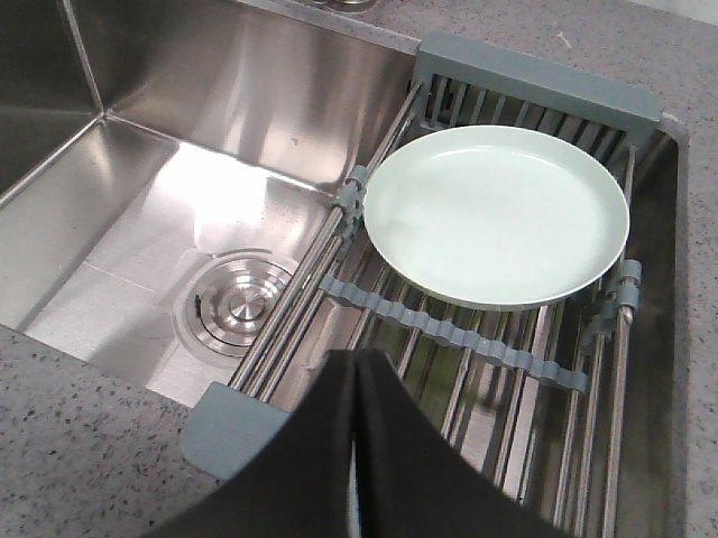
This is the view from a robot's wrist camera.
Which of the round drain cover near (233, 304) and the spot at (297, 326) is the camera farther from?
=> The round drain cover near (233, 304) is deeper.
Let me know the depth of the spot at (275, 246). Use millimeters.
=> Somewhere near 569mm.
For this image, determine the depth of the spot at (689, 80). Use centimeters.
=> I'd estimate 45.5cm.
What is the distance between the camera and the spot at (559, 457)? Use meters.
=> Roughly 0.328m from the viewpoint.
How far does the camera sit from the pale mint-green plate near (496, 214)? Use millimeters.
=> Maybe 411mm.
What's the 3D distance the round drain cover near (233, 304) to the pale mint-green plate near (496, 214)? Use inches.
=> Roughly 10.2in.
